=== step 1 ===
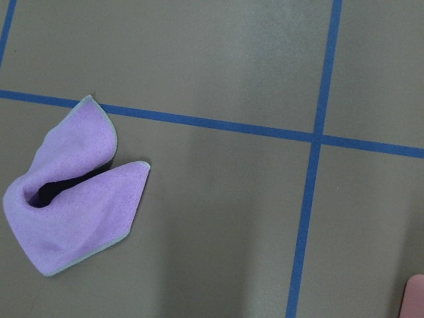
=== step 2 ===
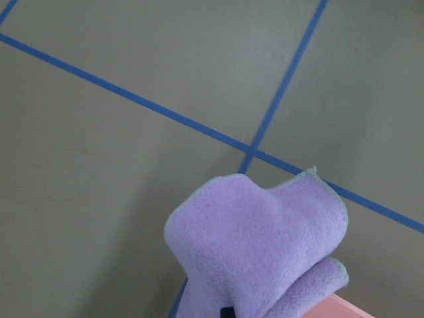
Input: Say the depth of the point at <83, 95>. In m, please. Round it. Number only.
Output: 0.40
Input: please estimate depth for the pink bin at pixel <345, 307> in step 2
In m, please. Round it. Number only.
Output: 0.28
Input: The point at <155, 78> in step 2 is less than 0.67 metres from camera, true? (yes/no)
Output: yes
